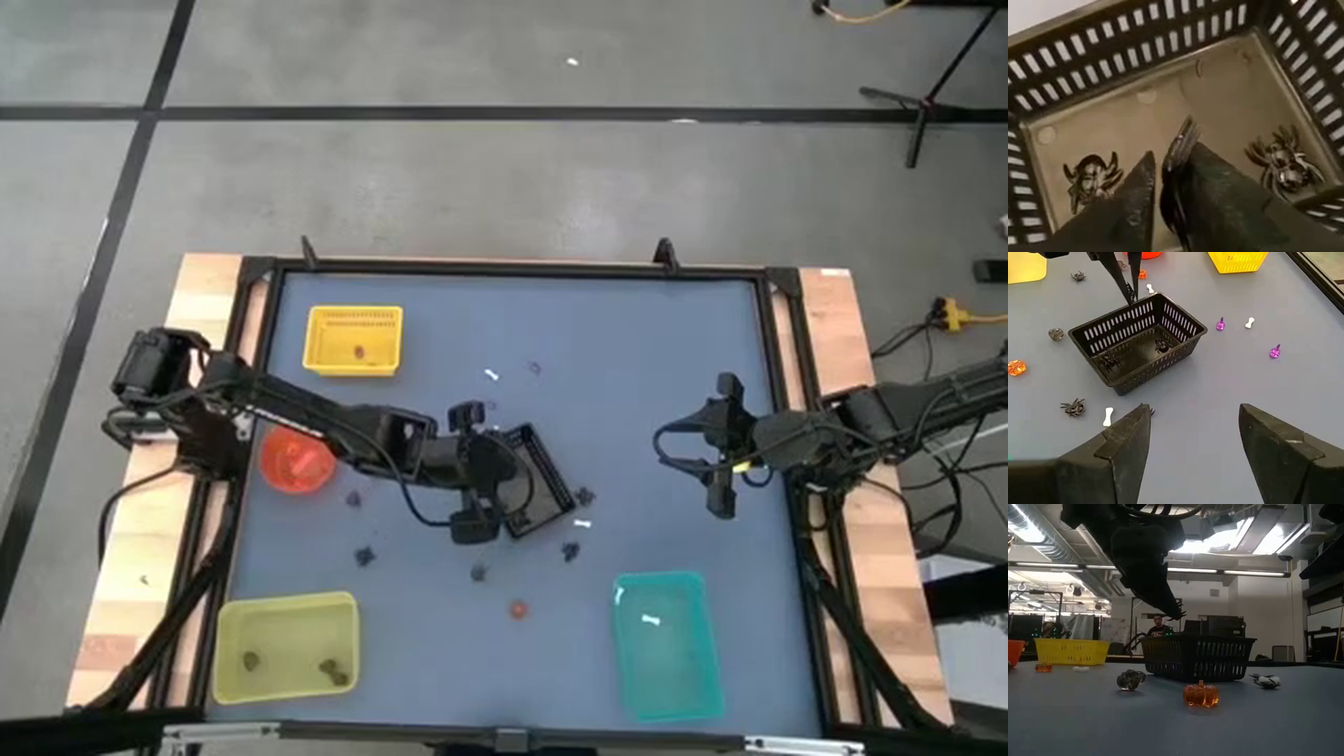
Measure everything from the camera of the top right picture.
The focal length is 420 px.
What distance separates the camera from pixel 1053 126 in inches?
7.71

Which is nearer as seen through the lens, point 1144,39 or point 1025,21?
point 1144,39

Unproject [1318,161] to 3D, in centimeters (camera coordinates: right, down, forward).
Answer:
(6.1, 1.4, 19.3)

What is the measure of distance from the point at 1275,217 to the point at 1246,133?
128 mm

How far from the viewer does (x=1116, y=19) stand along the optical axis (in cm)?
16.2

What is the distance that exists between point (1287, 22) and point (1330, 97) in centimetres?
3.7

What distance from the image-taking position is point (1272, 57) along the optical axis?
0.673 ft

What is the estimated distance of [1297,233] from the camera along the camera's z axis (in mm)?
66

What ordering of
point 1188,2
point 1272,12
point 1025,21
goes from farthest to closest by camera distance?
point 1025,21
point 1272,12
point 1188,2

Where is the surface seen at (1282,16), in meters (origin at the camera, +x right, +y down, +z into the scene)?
(0.046, -0.049, 0.189)

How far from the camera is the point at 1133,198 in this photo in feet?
0.242

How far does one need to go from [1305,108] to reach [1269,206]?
0.132 m

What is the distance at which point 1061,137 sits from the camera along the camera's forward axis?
19.5cm

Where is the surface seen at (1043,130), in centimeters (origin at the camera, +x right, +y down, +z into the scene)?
(-6.4, 0.2, 19.5)

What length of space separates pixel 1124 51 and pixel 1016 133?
0.063 m

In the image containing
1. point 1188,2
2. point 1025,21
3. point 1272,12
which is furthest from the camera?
point 1025,21

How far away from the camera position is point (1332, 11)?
161mm

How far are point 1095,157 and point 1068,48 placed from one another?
5.3 centimetres

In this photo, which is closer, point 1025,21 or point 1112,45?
point 1112,45

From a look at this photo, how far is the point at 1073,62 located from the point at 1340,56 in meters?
0.106

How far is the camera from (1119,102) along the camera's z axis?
200 mm

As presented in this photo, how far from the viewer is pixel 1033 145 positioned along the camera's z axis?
0.192 m
